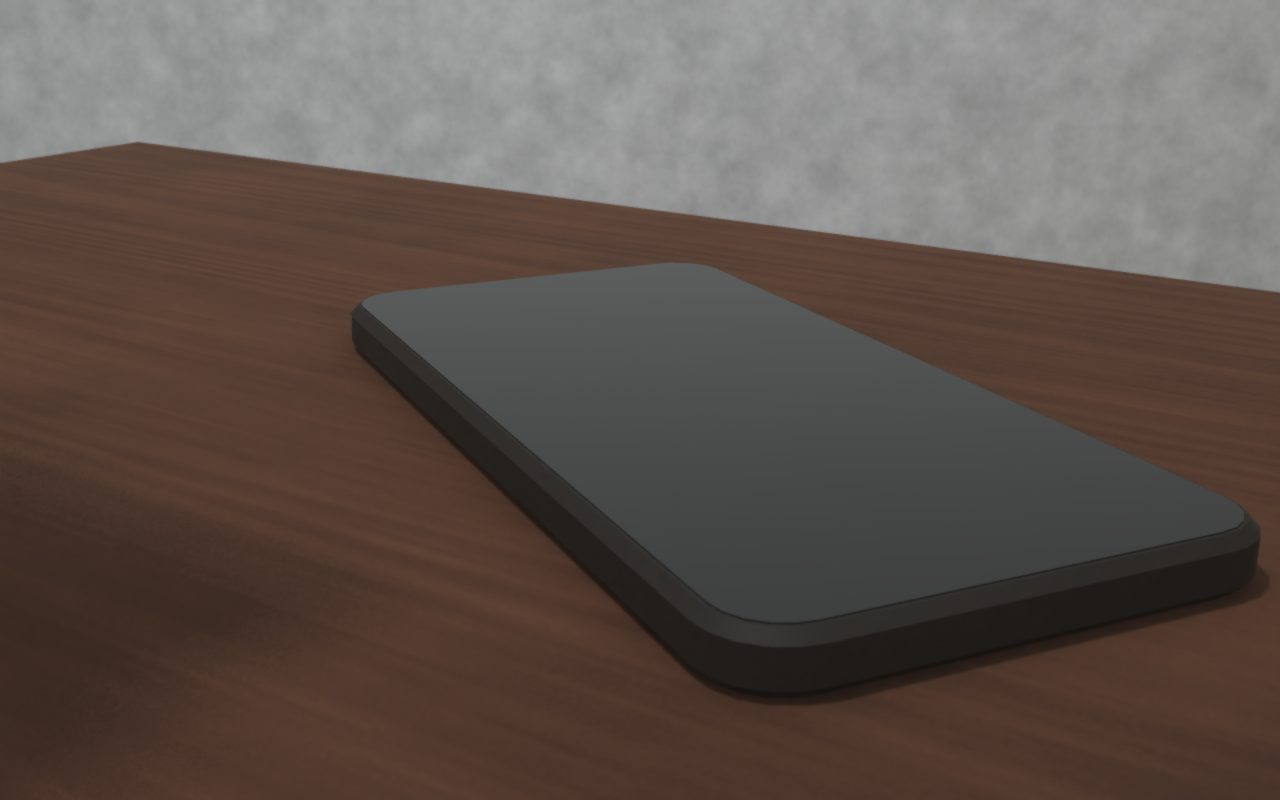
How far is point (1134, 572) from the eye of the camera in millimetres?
171

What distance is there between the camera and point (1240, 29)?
83.42 inches

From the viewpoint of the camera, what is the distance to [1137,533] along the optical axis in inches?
6.98

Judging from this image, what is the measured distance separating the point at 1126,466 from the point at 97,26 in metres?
2.301

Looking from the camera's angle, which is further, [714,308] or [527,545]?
[714,308]

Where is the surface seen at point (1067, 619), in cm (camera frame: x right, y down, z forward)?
(4.6, 2.4, 16.8)

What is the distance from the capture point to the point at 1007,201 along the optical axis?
222.0 centimetres

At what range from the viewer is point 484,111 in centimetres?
224.9

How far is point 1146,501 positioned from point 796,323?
0.289 feet

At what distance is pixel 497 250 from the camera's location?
0.356 metres

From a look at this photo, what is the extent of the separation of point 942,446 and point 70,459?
0.406 feet

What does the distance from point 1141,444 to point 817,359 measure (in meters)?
0.050

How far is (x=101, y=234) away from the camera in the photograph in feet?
1.224

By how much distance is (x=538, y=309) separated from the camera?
27.3cm

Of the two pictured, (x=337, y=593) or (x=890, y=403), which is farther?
(x=890, y=403)

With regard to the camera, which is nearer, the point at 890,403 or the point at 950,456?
the point at 950,456

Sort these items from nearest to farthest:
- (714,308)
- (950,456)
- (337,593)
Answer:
(337,593) < (950,456) < (714,308)

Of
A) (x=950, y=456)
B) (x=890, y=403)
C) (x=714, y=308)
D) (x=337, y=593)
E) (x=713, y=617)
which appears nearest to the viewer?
(x=713, y=617)

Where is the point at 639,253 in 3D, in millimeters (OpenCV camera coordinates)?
(0, -33, 353)

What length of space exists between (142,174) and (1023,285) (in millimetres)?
262

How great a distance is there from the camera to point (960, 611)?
0.162 meters

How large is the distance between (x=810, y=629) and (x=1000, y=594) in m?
0.023

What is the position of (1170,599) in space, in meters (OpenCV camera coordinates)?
(0.059, 0.022, 0.174)
